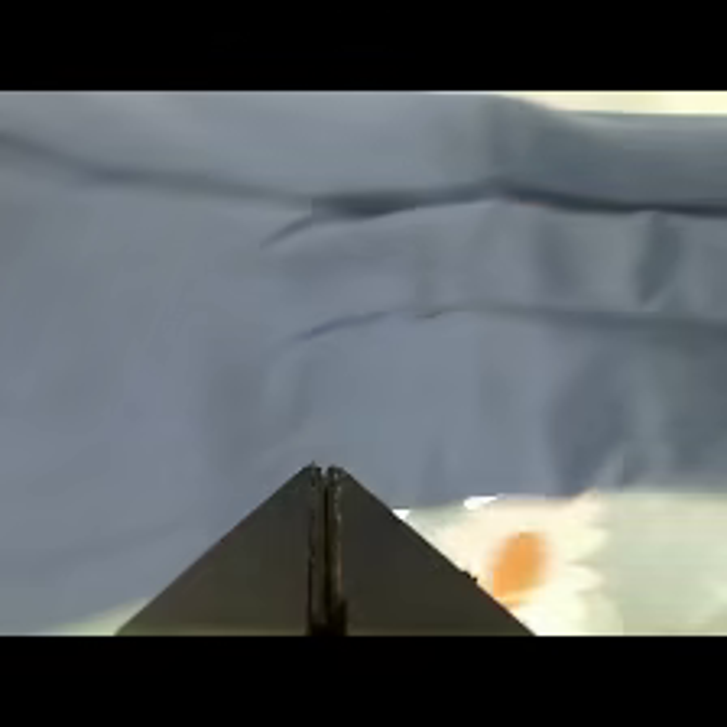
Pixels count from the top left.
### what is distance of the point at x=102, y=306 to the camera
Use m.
0.241m.

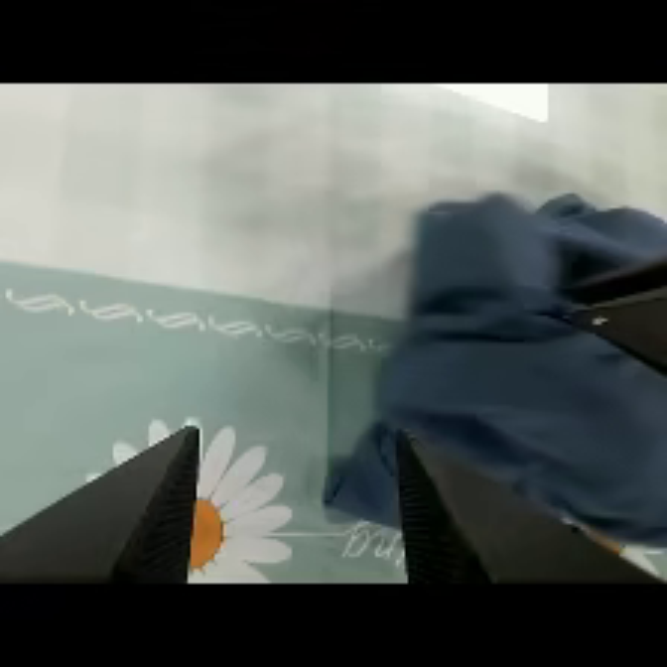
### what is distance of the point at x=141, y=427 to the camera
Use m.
0.363m.

